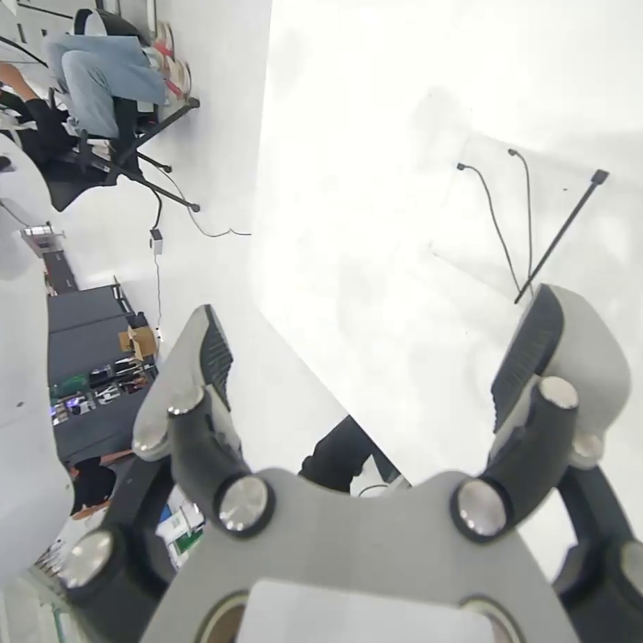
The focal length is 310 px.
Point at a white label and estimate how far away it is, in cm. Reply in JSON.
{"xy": [297, 629], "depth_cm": 4.4}
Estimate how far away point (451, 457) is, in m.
0.272
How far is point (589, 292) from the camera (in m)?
0.175
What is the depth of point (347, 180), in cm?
28.1
